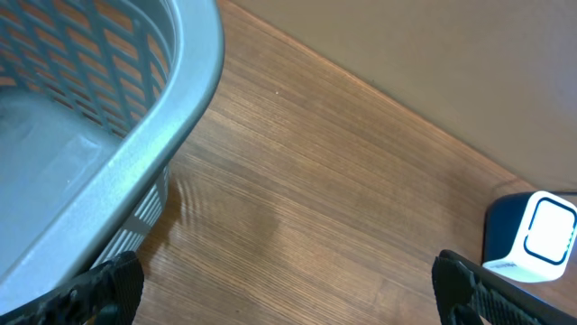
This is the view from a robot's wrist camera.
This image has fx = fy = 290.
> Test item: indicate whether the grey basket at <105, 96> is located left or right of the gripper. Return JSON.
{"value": "left"}
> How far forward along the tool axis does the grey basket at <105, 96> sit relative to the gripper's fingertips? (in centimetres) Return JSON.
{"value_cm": 19.7}
